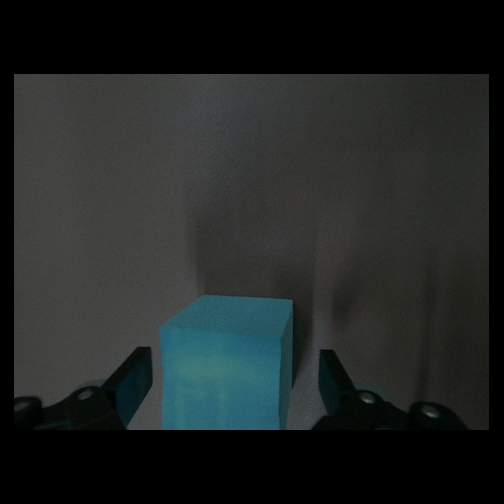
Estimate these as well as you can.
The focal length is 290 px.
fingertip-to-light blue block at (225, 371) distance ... 0.036 meters
